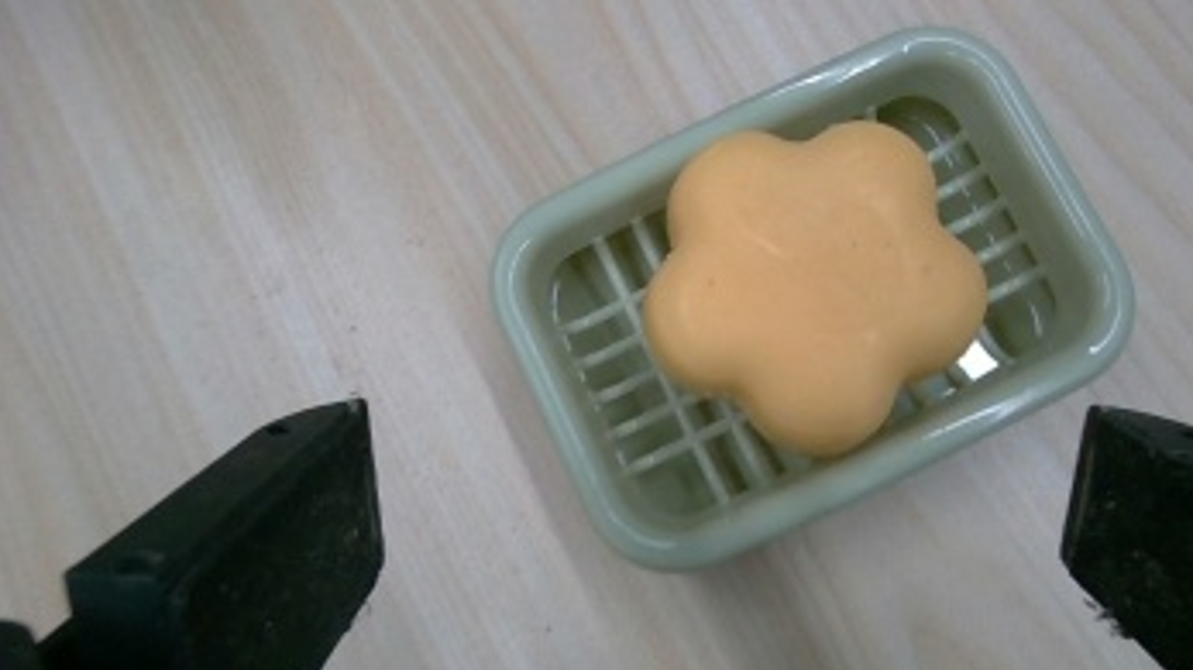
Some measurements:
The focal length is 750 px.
### Is the pale green soap dish's width bigger than 20 centimetres?
Nope.

### Length of the pale green soap dish (longest side) in cm? Round it. Spell it out.
Twelve centimetres.

